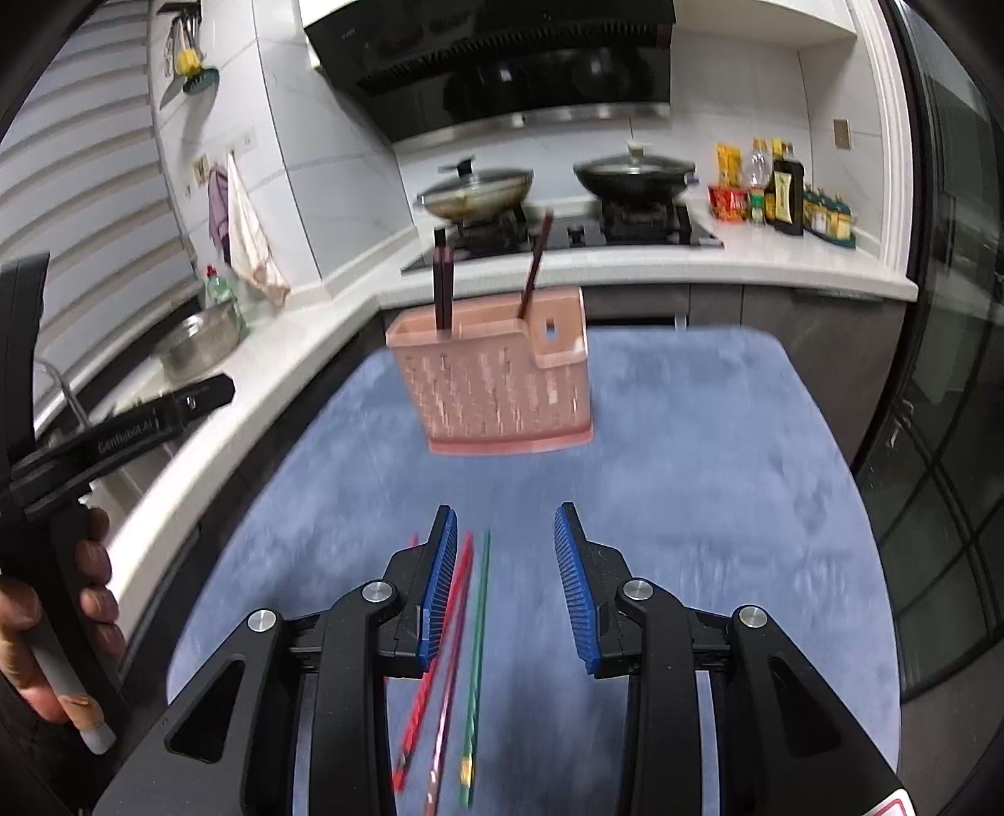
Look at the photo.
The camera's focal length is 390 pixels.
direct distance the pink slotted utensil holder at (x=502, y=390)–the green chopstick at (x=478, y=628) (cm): 21
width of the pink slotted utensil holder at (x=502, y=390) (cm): 18
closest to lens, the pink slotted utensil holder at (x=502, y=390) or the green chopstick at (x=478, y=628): green chopstick
